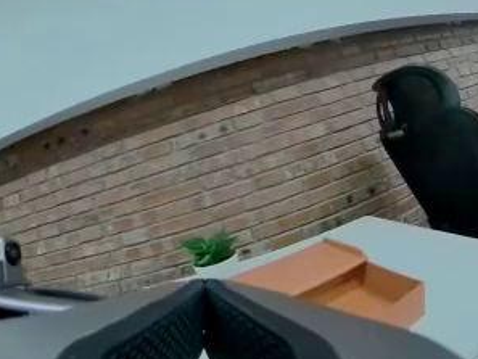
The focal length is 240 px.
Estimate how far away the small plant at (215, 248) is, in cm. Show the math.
Physical size ≈ 10.6 cm
Opposite edges: (192, 254), (235, 243)
Size in the image = √((235 - 192)² + (254 - 243)²) = 44 px
Depth = focal length × physical size / size in the image = 240 × 10.6 / 44 = 57.8 cm
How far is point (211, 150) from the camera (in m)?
0.916
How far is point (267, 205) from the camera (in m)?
0.888
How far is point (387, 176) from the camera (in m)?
0.873
